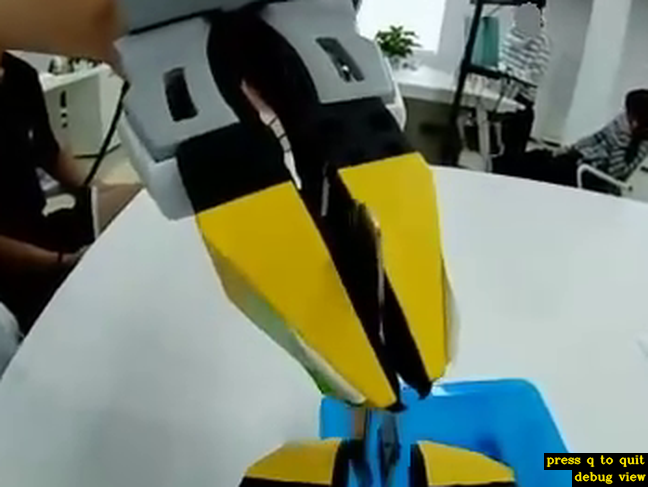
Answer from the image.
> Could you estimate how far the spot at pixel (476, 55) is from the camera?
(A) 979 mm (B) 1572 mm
(B) 1572 mm
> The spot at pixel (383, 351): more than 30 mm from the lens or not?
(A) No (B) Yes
(B) Yes
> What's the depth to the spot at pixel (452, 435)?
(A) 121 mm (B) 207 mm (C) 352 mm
(B) 207 mm
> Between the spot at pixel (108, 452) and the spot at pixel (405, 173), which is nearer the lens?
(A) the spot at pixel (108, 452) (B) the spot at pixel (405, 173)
(B) the spot at pixel (405, 173)
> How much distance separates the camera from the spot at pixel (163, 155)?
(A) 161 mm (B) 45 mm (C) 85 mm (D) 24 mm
(C) 85 mm
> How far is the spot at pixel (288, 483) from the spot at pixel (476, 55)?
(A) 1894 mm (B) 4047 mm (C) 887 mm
(A) 1894 mm
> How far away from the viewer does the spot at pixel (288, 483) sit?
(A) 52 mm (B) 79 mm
(B) 79 mm
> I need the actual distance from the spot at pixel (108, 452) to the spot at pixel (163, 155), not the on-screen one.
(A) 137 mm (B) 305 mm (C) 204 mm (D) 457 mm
(C) 204 mm
